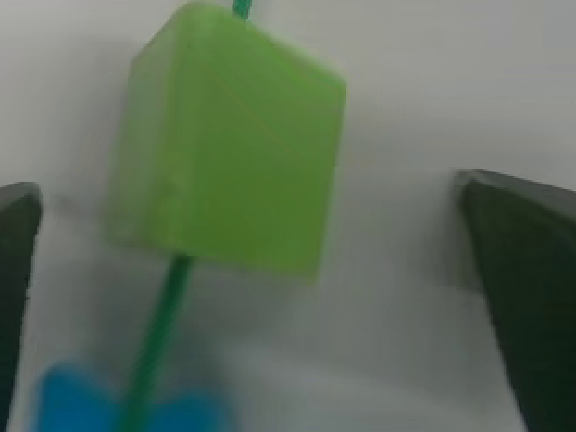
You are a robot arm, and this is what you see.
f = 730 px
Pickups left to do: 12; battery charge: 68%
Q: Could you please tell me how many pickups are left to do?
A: There are 12 pickups left to do.
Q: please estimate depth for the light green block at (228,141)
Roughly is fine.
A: 0.08 m
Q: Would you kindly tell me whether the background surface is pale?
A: Yes, it is
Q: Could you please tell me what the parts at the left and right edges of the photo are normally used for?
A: They are normally used for gripping and holding objects.
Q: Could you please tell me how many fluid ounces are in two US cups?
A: 16 US fluid ounces
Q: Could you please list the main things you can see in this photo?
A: Green block, green cord, blue object, two dark gripper fingers
